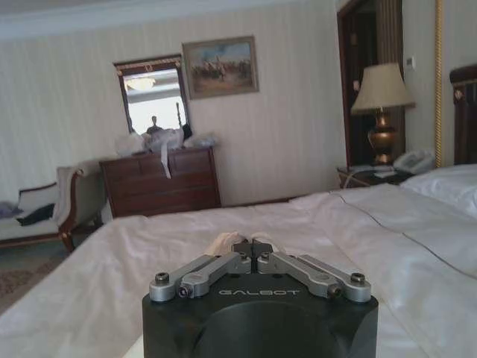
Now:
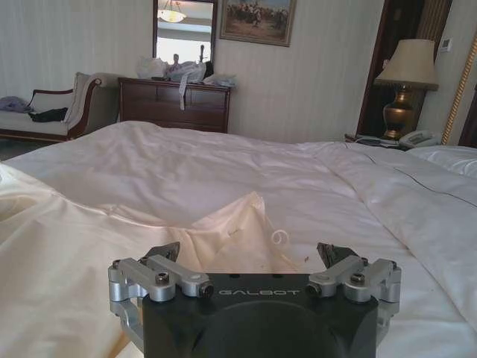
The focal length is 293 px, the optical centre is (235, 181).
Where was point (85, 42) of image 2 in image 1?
[61, 134]
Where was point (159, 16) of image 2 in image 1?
[128, 93]
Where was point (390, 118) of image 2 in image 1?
[377, 143]
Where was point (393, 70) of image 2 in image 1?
[366, 98]
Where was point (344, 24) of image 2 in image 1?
[306, 59]
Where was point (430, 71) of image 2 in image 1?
[402, 93]
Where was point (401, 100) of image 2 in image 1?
[382, 124]
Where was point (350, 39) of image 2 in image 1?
[316, 70]
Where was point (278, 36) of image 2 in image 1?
[246, 84]
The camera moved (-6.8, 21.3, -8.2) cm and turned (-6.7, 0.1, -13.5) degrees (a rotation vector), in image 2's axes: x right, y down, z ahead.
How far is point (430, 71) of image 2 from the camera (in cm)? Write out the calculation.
In image 1: (402, 93)
Lens distortion: small
With the camera's turn undone = (402, 93) rotated by (6.7, -0.1, 13.5) degrees = (428, 98)
Disparity in y = 98 - 71 = 27 px
Pixels from centre = 98 - 181 = -83 px
Depth = (focal length * move down - pixels from centre * move ahead) / disparity = (293 * 21.3 - (-83) * (-8.2)) / 27 = (6240.9 - 680.6) / 27 = 5560.3 / 27 = 205.9 cm
